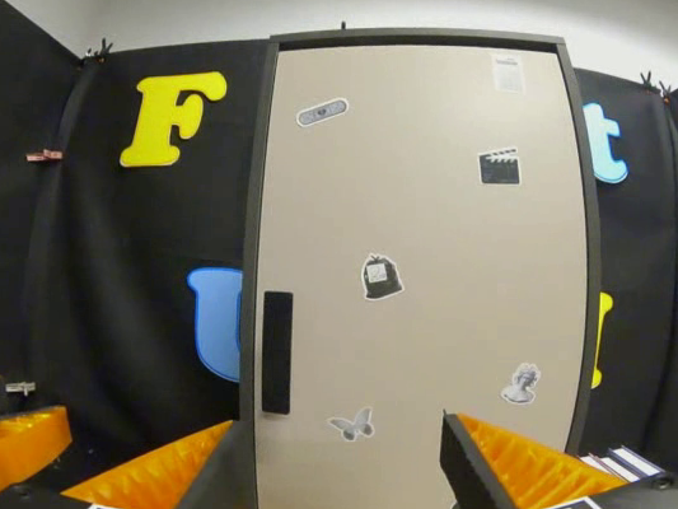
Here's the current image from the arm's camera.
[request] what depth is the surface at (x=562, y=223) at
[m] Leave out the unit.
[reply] 0.380
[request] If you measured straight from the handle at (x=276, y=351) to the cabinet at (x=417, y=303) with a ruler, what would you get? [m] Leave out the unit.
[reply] 0.148
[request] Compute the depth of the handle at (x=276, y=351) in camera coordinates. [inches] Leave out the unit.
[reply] 15.2
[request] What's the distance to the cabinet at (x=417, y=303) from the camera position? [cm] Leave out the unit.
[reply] 39.3
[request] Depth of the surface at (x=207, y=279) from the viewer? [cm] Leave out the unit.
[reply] 87.8
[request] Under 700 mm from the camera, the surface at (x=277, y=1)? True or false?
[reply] false
